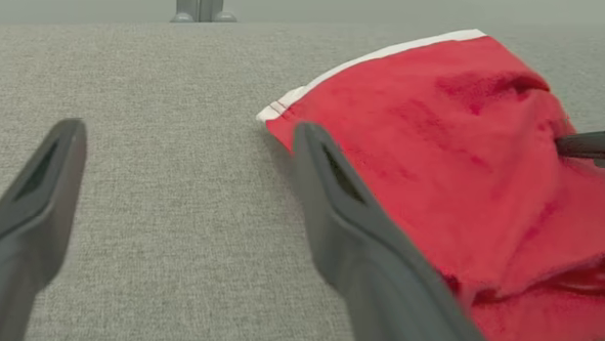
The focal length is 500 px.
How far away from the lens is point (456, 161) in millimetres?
251

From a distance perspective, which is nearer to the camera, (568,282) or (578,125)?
(568,282)

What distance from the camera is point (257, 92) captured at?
33.4 cm

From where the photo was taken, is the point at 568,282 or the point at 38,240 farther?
the point at 568,282

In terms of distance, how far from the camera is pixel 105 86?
31.2 centimetres

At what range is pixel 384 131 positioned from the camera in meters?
0.250

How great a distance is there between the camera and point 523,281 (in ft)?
0.713

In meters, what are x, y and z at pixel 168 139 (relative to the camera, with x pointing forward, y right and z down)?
(0.280, -0.076, -0.017)

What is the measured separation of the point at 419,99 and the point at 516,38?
10.58 inches

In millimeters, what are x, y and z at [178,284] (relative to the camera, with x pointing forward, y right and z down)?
(213, -52, 49)

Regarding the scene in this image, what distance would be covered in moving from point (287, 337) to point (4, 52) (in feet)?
0.966

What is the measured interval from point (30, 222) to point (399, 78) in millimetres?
231

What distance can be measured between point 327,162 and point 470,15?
871 millimetres

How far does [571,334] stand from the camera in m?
0.231

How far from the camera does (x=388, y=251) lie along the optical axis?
8.6 centimetres

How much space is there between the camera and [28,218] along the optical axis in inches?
2.75

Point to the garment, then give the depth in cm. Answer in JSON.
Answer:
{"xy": [471, 168], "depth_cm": 25.2}

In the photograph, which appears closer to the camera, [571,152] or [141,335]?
[141,335]
